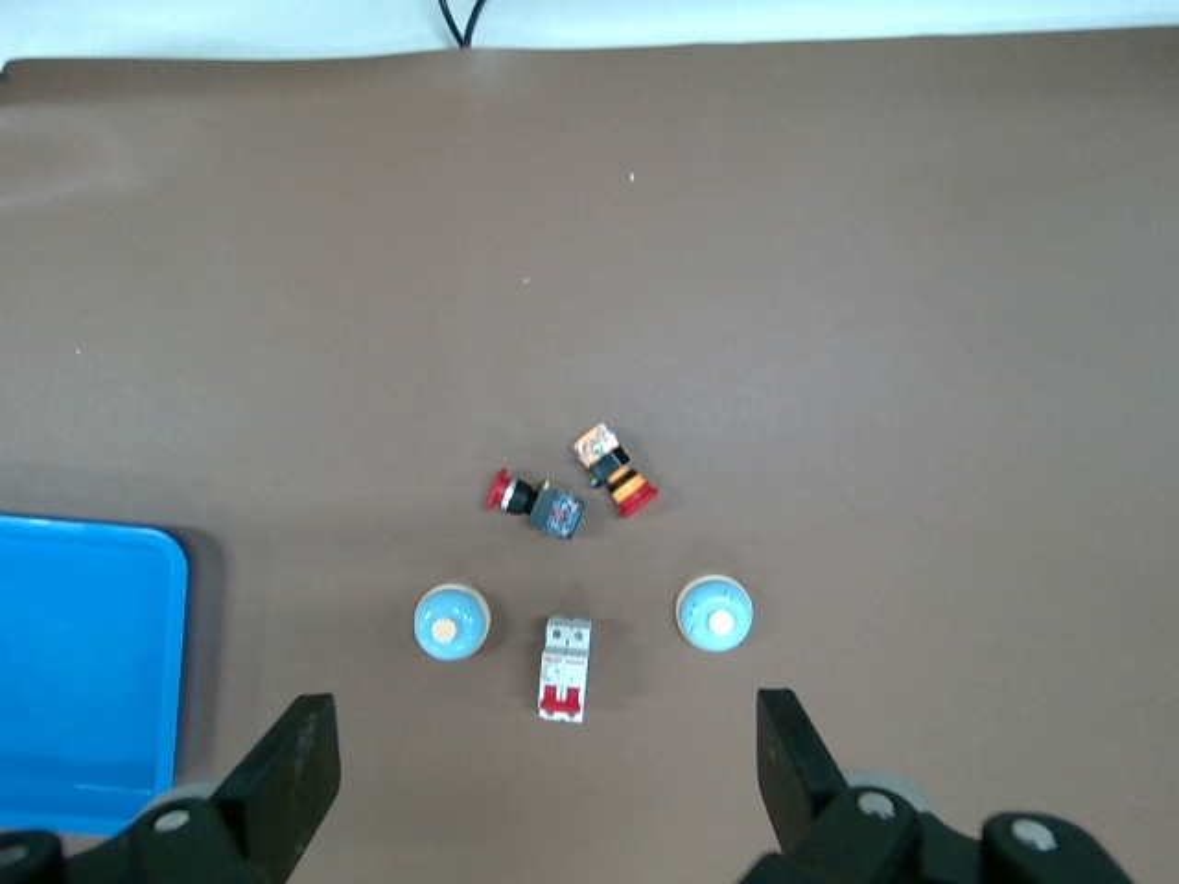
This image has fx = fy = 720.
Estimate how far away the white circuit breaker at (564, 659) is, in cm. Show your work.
Real size ≈ 8.1 cm
Edges: (560, 721), (568, 617)
Size in the image = √((568 - 560)² + (721 - 617)²) = 104 px
Distance = focal length · real size / size in the image = 720 · 8.1 / 104 = 56.1 cm
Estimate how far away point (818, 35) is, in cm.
60.8
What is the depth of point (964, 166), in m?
0.604
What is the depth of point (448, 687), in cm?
62.2
